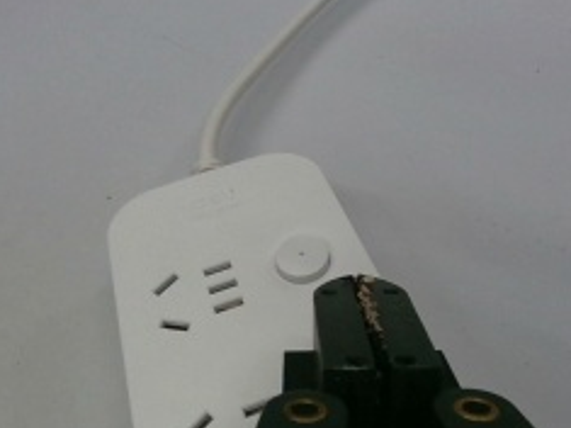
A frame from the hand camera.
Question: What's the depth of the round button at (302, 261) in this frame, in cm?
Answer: Approximately 14 cm.

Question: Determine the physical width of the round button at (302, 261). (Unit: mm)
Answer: Approximately 14 mm.

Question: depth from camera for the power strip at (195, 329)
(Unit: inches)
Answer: Approximately 5 in.

